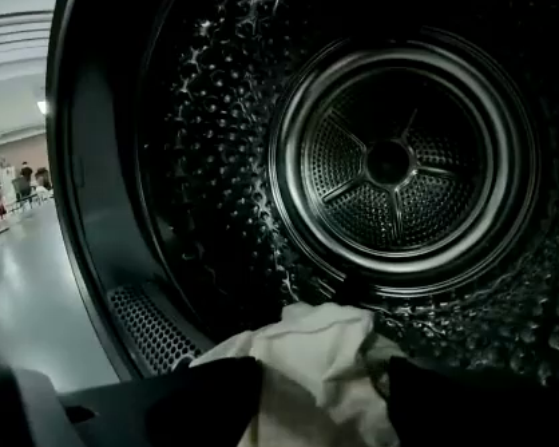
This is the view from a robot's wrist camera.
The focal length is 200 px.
Q: camera to the spot at pixel 264,233 distance pls
A: 501 mm.
Q: The spot at pixel 502,244 — depth?
A: 222 mm.
Q: Compute the depth of the spot at pixel 262,193 in camera coordinates.
A: 528 mm.
Q: How far is the spot at pixel 483,230 from where the picture was taken?
A: 259 mm.
